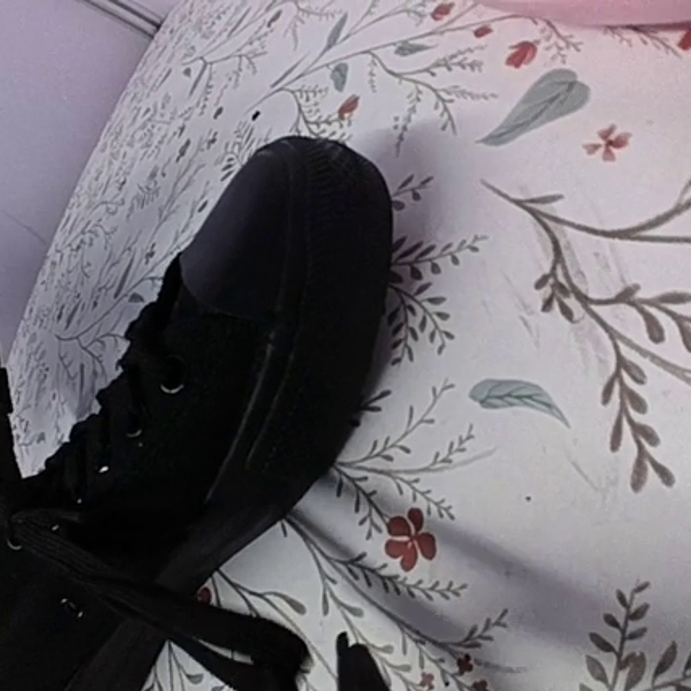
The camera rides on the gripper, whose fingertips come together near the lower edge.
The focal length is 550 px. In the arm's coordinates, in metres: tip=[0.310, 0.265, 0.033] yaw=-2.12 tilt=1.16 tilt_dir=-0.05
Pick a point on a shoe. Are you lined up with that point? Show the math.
Shoe: at (232, 400)
Going straight down, the gripper lands at: (403, 661)
Offset right in the image ≈ -0.016 m
Offset up in the image ≈ 0.059 m
Image right, in the arm's axes = (cos(yaw), sin(yaw)) = (cos(-2.12), sin(-2.12)) = (-0.522, -0.853)
Image up, in the arm's axes = (-sin(yaw), cos(yaw)) = (0.853, -0.522)
Move = offset right × image right + offset up × image up = -0.016 × (-0.522, -0.853) + 0.059 × (0.853, -0.522) = (0.059, -0.017) m
Target = tip + move = (0.310, 0.265) + (0.059, -0.017) = (0.369, 0.248) m
Distance to move = √(0.059² + (-0.017)²) = 0.061 m
Lined up (within 0.02 m)? 0.061 ≥ 0.02, so no
